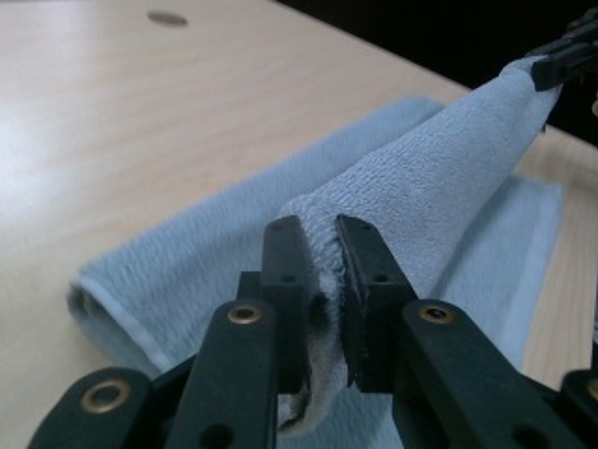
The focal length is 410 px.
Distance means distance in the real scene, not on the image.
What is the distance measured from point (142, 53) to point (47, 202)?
0.243m

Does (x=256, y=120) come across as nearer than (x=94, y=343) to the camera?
No

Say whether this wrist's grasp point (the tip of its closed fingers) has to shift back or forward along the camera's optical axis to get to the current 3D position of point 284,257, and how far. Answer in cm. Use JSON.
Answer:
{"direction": "back", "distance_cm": 2.6}

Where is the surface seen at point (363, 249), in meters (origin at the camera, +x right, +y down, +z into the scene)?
(0.014, 0.006, 0.092)

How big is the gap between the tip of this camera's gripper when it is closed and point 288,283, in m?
0.037

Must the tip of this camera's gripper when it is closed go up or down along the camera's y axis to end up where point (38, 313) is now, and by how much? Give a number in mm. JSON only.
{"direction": "down", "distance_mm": 33}

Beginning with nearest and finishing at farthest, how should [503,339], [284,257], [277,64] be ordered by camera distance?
[284,257] → [503,339] → [277,64]

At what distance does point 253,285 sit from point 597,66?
13.45 inches

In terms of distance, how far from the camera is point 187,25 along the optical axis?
0.497 m

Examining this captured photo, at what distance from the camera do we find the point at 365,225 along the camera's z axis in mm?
112

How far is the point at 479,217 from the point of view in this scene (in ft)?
1.062

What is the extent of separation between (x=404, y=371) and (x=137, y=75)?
376 millimetres

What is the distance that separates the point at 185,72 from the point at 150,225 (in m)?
0.223

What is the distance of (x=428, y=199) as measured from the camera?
0.180 m

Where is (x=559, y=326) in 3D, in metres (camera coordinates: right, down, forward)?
(0.168, 0.066, 0.269)

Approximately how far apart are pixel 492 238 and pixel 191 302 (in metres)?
0.235

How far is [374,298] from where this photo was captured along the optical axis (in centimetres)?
7.6

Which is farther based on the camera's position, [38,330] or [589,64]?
[589,64]

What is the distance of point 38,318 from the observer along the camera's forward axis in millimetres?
176

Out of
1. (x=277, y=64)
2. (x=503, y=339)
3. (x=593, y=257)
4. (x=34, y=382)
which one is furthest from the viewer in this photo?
(x=277, y=64)

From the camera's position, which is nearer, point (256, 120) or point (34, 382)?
point (34, 382)

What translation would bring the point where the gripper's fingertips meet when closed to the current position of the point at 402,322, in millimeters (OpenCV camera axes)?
(14, 9, -44)

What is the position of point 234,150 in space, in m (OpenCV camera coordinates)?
(-0.051, -0.058, 0.317)

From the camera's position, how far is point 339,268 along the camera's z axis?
99mm

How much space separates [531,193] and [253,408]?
0.405 m

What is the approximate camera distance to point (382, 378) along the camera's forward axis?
7.9 cm

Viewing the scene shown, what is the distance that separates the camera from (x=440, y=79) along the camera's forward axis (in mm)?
586
